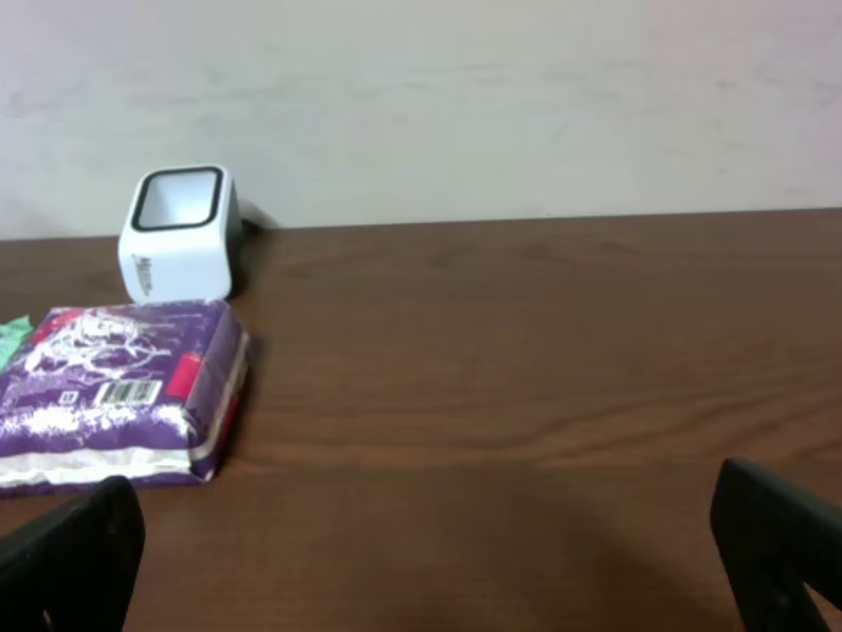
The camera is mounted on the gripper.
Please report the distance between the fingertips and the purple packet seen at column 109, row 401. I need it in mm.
The fingertips are 257 millimeters from the purple packet seen at column 109, row 401.
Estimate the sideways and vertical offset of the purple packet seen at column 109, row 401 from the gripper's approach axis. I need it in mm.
To center the purple packet seen at column 109, row 401 on the tool axis, the gripper moves 160 millimeters left and 94 millimeters down.
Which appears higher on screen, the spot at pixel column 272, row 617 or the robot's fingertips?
The robot's fingertips are higher in the camera image.
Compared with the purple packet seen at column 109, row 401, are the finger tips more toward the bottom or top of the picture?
The finger tips are nearer the bottom of the picture than the purple packet seen at column 109, row 401.
